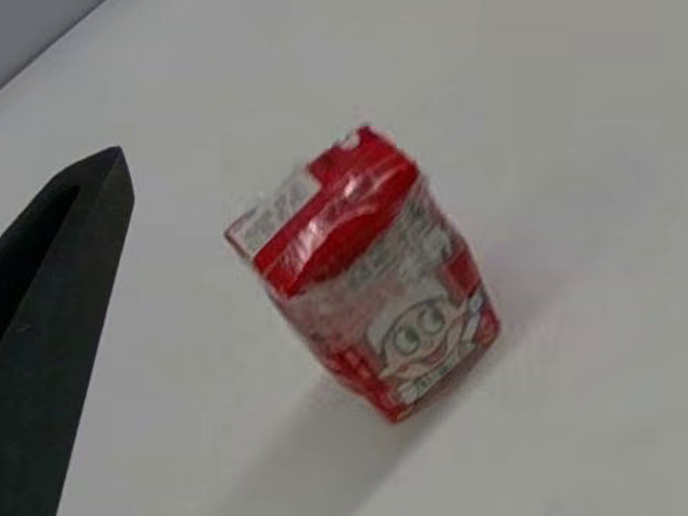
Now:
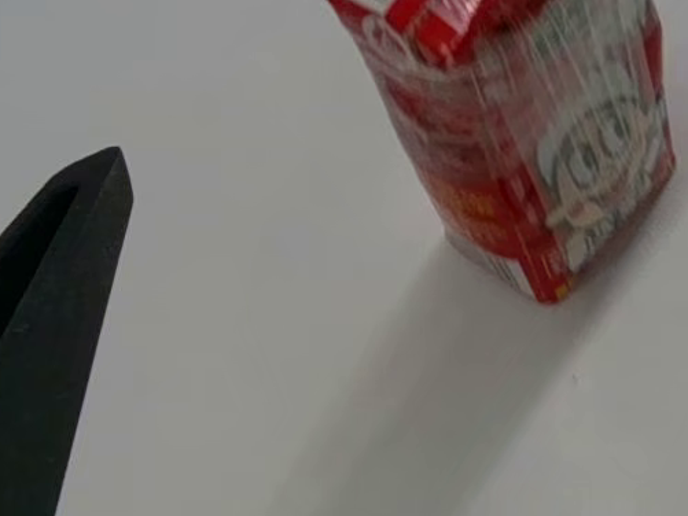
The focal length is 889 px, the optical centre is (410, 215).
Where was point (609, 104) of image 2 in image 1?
[425, 303]
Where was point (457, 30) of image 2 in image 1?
[292, 277]
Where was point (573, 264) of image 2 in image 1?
[407, 399]
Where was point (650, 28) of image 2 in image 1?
[455, 255]
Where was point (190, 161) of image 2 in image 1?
[170, 273]
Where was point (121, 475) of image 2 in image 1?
[93, 510]
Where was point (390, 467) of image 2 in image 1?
out of view
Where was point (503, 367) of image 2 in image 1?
[356, 465]
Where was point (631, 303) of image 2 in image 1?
[448, 430]
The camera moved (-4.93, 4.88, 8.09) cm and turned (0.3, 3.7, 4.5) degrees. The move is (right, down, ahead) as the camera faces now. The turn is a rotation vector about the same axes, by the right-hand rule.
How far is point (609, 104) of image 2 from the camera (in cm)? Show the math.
Same point in image 1: (425, 303)
Lens distortion: small
With the camera's turn undone = (425, 303) rotated by (-0.3, -3.7, -4.5) degrees = (375, 309)
Shift in x = 375 - 609 = -234 px
Pixels from centre = 375 - 410 = -35 px
Depth = (focal length * move right - pixels from centre * move ahead) / shift = (889 * (-4.93) - (-35) * 8.09) / (-234) = (-4382.77 - (-283.15)) / (-234) = -4099.62 / (-234) = 17.5 cm
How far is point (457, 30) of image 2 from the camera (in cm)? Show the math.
Same point in image 1: (292, 277)
Lens distortion: small
With the camera's turn undone = (292, 277) rotated by (-0.3, -3.7, -4.5) degrees = (238, 294)
Shift in y = 294 - 30 = 264 px
Pixels from centre = 294 - 215 = 79 px
Depth = (focal length * move down - pixels from centre * move ahead) / shift = (889 * 4.88 - 79 * 8.09) / 264 = (4338.32 - 639.11) / 264 = 3699.21 / 264 = 14.0 cm
